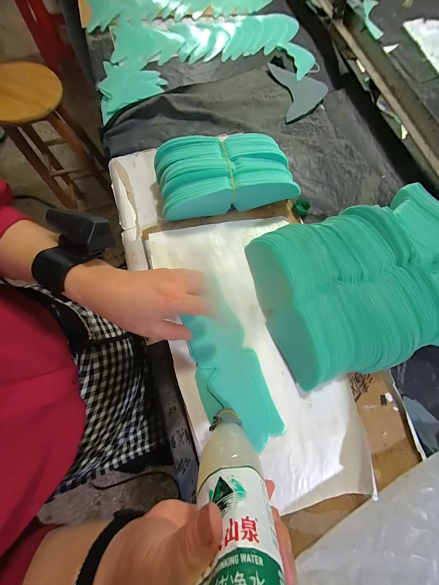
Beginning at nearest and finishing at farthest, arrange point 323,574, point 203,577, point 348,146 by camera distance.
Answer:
point 203,577, point 323,574, point 348,146

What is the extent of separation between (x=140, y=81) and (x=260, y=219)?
1.423 ft

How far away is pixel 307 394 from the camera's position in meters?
0.285

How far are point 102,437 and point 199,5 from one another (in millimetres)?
1059

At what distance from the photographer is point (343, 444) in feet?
0.867

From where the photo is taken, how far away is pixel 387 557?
207mm

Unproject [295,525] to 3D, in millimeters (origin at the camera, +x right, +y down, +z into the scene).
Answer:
(97, 295, 239)

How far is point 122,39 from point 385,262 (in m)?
0.809

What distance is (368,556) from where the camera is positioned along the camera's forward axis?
0.209 metres

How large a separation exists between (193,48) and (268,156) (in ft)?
1.281

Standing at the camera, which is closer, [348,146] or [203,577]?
[203,577]

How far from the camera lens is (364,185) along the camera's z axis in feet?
1.301

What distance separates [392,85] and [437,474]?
2.199 ft

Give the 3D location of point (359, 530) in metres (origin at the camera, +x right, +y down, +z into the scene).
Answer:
(0.163, 0.278, 0.220)

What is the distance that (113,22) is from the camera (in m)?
0.486

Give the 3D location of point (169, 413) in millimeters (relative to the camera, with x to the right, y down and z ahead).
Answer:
(-75, 180, 282)

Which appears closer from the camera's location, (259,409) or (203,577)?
(203,577)

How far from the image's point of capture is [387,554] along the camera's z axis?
208 millimetres

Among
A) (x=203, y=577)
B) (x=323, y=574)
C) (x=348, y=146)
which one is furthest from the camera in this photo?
(x=348, y=146)

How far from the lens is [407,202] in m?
0.349

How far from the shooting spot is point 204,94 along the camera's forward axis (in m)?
0.422

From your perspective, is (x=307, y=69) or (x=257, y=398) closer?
(x=257, y=398)

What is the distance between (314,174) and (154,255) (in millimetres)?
369
